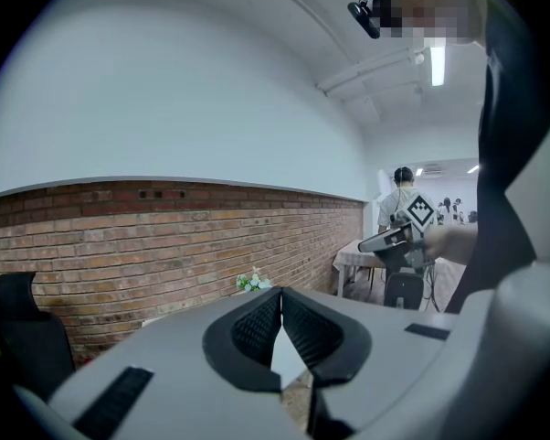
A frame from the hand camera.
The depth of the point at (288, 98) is 936 millimeters.
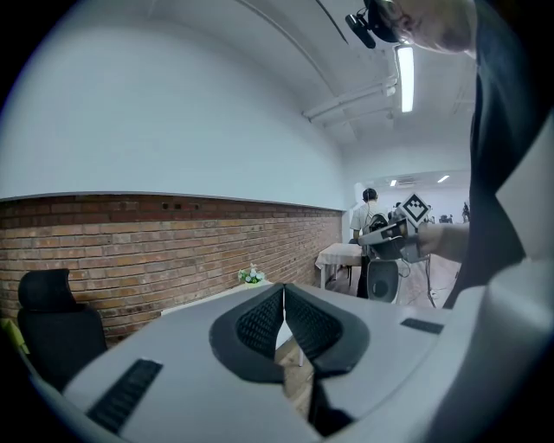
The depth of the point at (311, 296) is 83 millimeters.
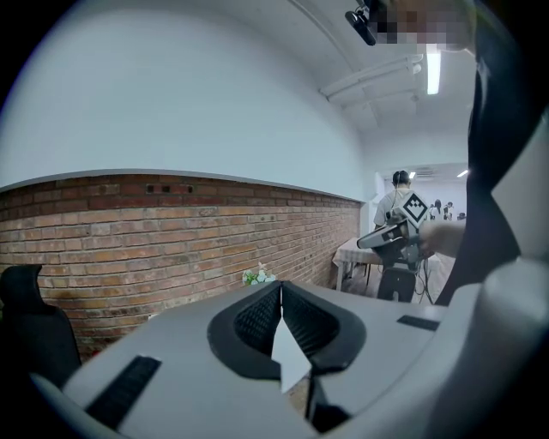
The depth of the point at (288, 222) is 1068 millimeters.
